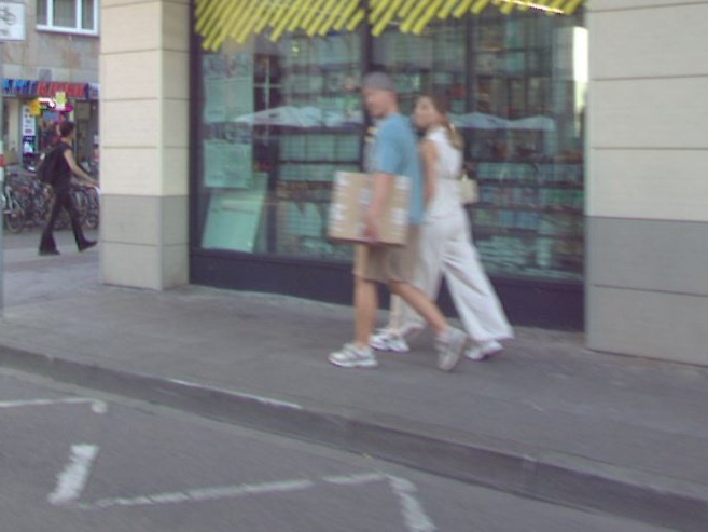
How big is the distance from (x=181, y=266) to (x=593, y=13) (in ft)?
14.7

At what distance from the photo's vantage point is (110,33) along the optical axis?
31.5ft

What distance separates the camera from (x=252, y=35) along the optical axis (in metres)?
9.28

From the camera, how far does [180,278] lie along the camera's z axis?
962cm

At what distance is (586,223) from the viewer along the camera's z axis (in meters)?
8.27

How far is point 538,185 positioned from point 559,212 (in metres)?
40.7

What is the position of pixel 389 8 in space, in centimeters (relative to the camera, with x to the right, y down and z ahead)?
(28, -195, 822)

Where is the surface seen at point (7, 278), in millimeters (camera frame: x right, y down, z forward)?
(-3435, 126, 10526)

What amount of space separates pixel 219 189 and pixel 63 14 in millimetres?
30012

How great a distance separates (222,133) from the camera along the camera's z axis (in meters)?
9.85

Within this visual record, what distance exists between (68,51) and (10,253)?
24931mm

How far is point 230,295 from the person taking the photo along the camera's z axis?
30.1 ft

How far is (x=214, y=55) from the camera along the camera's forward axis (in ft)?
31.9

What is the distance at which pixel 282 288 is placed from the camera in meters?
9.07

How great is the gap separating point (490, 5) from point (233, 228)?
3111mm

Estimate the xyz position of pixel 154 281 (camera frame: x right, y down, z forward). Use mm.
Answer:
(-1766, 124, 9485)

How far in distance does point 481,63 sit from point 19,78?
30414 mm

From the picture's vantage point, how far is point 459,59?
2244 inches
